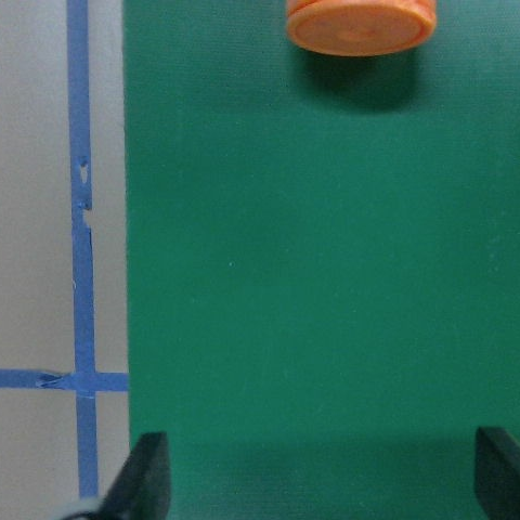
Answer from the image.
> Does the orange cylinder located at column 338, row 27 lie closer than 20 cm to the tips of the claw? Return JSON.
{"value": true}
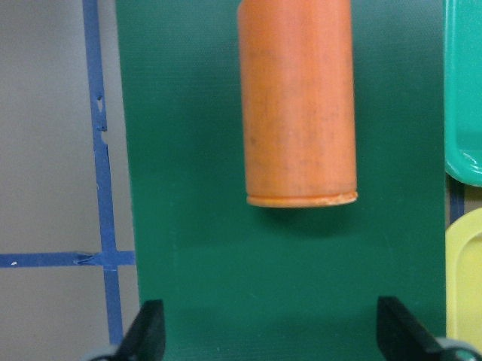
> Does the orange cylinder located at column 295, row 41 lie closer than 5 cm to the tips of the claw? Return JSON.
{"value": false}
